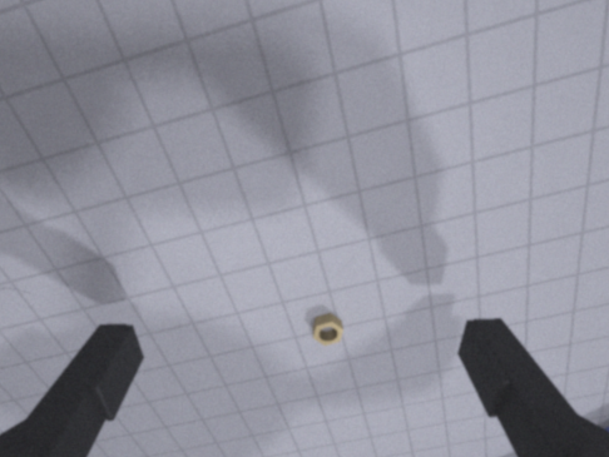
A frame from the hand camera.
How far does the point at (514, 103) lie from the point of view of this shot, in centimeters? 9.4
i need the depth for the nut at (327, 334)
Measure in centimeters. 12.5
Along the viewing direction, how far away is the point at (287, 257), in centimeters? 11.3
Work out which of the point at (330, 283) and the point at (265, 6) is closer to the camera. point at (265, 6)
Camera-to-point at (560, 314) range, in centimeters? 12.8
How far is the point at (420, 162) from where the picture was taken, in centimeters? 10.0
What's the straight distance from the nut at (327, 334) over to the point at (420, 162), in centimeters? 6.7
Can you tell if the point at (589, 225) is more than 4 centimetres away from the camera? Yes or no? yes
